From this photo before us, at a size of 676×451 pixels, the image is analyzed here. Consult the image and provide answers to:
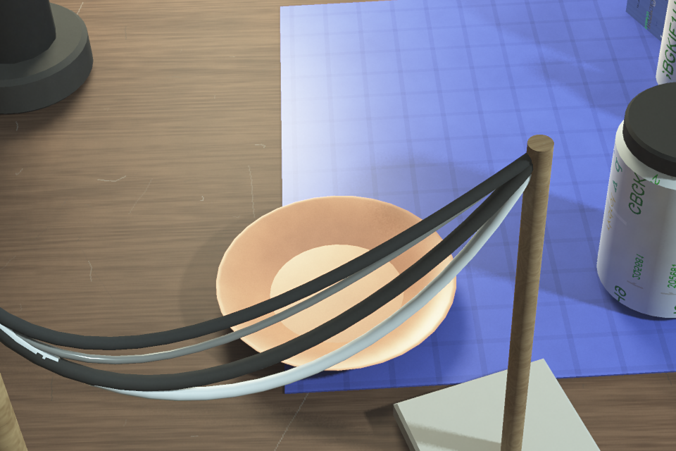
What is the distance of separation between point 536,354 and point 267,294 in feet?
0.61

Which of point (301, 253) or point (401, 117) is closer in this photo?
point (301, 253)

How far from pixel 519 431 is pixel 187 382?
218 millimetres

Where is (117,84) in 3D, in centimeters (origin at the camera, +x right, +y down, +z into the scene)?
(-18.4, -11.8, 104.6)

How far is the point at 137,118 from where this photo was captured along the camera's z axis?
3.323ft

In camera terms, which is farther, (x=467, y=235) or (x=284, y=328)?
(x=284, y=328)

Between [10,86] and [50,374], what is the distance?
28.3cm

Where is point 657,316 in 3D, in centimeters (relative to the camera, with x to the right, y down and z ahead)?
(21.2, 6.0, 82.8)

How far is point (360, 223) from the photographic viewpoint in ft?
2.94

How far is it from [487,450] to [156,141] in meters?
0.39

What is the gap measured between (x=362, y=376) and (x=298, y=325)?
0.06 metres

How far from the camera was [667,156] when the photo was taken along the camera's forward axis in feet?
2.44

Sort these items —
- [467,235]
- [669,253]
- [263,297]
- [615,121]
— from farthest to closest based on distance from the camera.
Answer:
[615,121] > [263,297] > [669,253] > [467,235]

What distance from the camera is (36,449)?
779mm

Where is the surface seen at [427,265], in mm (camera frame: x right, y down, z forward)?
(43, 19, 601)

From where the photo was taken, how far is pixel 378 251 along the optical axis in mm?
585

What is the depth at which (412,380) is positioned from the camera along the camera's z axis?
2.642ft

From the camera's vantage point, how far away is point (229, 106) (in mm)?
1019

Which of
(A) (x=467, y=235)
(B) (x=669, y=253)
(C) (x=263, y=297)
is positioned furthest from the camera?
(C) (x=263, y=297)

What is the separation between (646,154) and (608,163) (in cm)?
19.6

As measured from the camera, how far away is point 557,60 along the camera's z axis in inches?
41.14

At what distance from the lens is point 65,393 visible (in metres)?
0.81

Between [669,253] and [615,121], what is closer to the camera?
[669,253]
